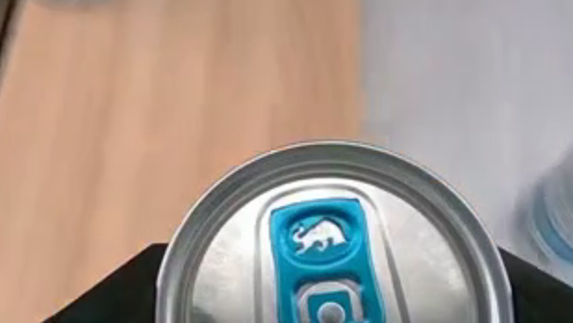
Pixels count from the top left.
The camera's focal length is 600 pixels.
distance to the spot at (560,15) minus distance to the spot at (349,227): 287 millimetres
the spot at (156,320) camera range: 84 millimetres
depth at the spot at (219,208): 94 millimetres
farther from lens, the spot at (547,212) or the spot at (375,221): The spot at (547,212)
